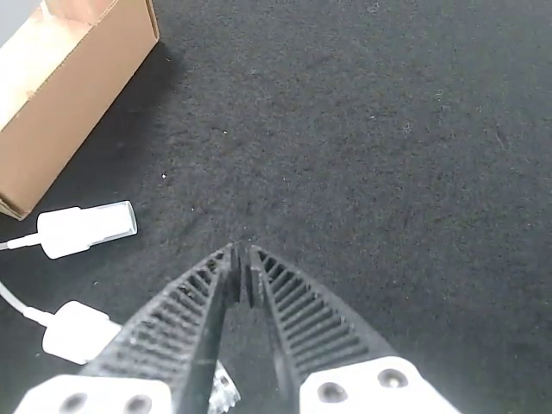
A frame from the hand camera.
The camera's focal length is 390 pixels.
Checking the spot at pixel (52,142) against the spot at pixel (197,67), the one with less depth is the spot at pixel (52,142).
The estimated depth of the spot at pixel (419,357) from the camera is 0.215 meters.
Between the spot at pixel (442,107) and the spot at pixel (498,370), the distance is 0.182 meters.
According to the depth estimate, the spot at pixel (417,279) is 0.231 meters from the camera.
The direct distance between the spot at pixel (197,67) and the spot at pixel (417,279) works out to 0.225 meters.
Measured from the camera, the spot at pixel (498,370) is 0.212 meters away.
